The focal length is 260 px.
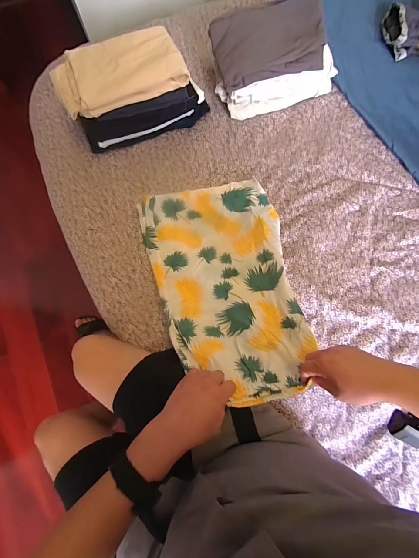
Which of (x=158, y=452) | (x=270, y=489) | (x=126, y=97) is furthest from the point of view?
(x=126, y=97)

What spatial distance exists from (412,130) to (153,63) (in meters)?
0.645

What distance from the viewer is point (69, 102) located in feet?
1.857

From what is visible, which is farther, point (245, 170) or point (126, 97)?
point (245, 170)

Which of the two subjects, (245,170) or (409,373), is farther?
(245,170)

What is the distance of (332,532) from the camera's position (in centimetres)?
23.0

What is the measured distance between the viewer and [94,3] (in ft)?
3.488

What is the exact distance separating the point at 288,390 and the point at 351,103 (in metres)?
0.740

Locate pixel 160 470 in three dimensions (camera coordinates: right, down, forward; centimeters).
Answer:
(-5.8, 22.5, 31.0)

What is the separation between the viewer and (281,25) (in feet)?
1.965

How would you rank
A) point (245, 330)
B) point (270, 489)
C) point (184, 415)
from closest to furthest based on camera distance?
point (270, 489) < point (184, 415) < point (245, 330)

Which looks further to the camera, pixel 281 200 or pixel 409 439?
pixel 281 200

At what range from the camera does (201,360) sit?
478 mm

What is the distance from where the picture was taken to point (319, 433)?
514 mm

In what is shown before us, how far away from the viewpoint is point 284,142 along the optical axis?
2.208 ft

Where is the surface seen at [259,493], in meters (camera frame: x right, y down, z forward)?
(0.054, 0.230, 0.282)

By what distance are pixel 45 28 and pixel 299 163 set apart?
172.5 cm

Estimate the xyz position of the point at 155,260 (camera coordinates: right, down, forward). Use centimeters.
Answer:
(-11.8, -3.9, 57.2)

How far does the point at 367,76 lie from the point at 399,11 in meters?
0.156

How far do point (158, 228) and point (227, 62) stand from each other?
424 mm

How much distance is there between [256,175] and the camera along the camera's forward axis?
0.647 meters

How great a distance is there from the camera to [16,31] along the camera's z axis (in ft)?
4.361

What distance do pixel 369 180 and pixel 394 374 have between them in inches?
19.87
